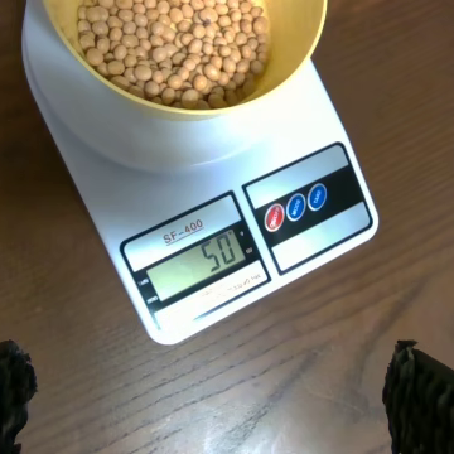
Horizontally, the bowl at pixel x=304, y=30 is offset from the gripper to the right.
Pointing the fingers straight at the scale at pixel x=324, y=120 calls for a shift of 65 millimeters to the right and 23 millimeters up.
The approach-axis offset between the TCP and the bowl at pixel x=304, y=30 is 138 millimeters.
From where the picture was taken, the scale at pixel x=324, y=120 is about 240 millimeters away.
